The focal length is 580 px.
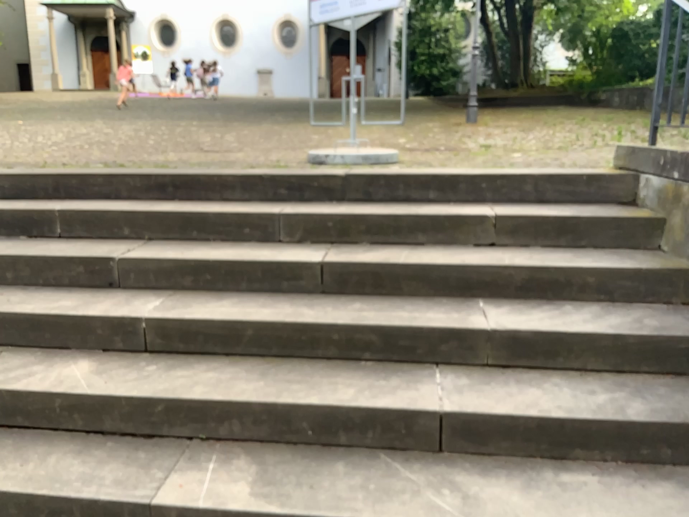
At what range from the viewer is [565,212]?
2.59 m

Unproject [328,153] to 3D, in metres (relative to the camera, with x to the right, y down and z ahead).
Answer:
(-0.06, -0.61, 3.33)

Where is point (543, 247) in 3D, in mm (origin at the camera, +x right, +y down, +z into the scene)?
(871, -47, 2453)

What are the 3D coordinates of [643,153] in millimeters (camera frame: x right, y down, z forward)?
(1469, -508, 2783)

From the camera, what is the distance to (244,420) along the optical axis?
1.90m

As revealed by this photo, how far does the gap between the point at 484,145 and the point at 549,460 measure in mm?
2853

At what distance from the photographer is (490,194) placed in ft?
8.94

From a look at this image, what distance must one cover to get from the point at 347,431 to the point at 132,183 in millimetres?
1926

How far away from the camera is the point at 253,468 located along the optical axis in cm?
176

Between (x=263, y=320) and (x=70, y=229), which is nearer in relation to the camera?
(x=263, y=320)

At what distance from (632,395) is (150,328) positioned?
173 cm

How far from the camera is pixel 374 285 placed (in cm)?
246

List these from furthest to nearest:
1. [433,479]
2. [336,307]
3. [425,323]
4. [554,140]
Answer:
[554,140] > [336,307] > [425,323] > [433,479]

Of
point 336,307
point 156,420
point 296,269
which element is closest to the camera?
point 156,420

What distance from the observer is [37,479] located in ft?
5.61

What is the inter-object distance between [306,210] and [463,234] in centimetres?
75

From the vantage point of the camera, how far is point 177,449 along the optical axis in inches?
73.3

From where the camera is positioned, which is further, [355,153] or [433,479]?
[355,153]

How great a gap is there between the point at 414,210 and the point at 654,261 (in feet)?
3.36

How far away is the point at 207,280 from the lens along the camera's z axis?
253cm

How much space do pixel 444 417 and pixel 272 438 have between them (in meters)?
0.56

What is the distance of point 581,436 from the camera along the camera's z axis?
5.80 feet
